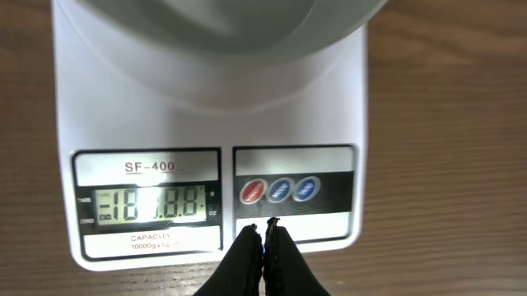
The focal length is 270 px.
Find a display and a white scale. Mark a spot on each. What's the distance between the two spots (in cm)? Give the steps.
Display: at (127, 205), depth ≈ 12.9 cm
White scale: at (207, 147), depth ≈ 13.3 cm
Offset in the image plane ≈ 4.8 cm
Depth offset = 13.3 - 12.9 = 0.4 cm
Straight-line distance = √(offset in the image plane² + depth offset²) = √(4.8² + 0.4²) = 4.8 cm
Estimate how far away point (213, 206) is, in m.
0.138
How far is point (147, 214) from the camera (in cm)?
13.2
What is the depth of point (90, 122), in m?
0.122
